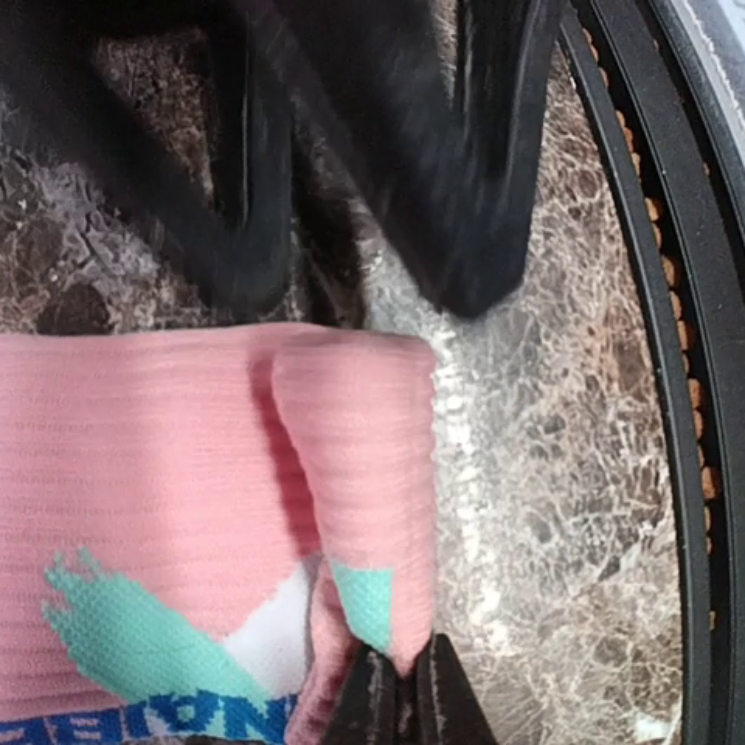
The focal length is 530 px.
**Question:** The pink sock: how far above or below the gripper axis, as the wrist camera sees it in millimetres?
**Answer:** up by 32 mm

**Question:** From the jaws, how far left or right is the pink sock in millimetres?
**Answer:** left by 48 mm

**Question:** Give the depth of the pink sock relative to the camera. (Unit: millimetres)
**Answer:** 84 mm

